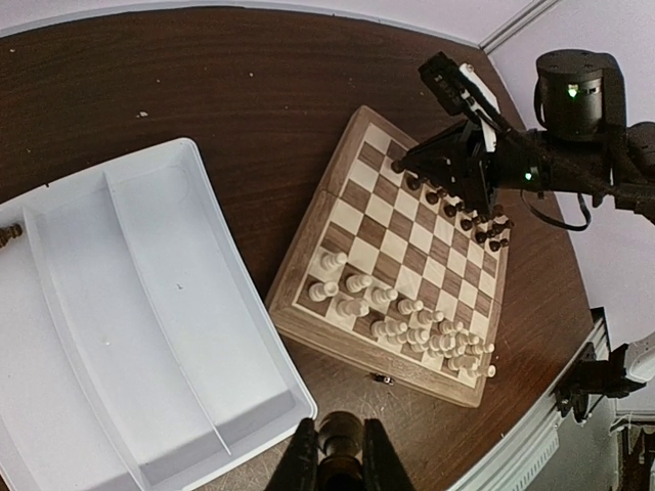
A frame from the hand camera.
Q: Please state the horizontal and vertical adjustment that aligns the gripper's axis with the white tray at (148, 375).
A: 0.160 meters to the left and 0.108 meters down
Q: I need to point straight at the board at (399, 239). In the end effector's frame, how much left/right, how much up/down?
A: 0.065 meters to the right and 0.052 meters down
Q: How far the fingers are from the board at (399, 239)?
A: 0.297 meters
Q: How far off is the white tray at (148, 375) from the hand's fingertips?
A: 0.227 meters
